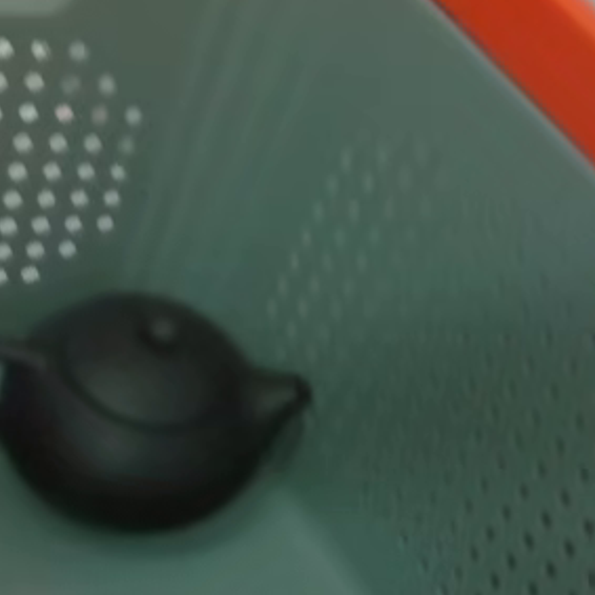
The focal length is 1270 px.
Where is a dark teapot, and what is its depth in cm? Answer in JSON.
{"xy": [131, 413], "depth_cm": 36.2}
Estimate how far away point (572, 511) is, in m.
0.336
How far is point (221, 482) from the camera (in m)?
0.384
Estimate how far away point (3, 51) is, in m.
0.328
